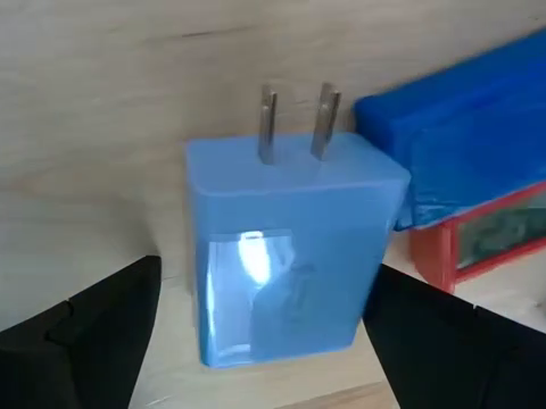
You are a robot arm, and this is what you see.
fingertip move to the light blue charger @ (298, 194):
5mm to the right, 33mm up, 27mm back
